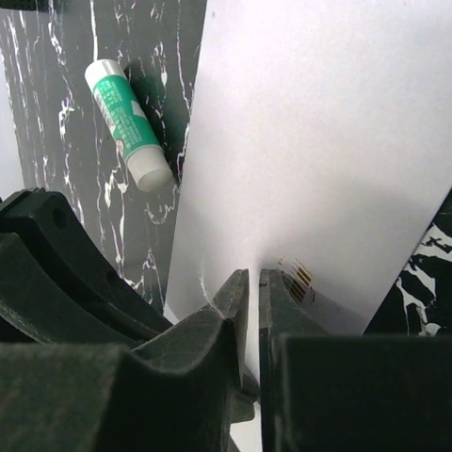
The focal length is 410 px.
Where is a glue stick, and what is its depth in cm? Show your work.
Location: (107, 82)
Edges: (111, 132), (144, 115)
Size in the image = √((144 - 111)² + (132 - 115)²) = 37 px
True size ≈ 1.8 cm
Distance from the camera = focal length · true size / size in the image = 410 · 1.8 / 37 = 19.9 cm
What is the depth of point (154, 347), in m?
0.078
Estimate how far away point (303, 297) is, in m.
0.142
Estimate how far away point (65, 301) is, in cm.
14.1
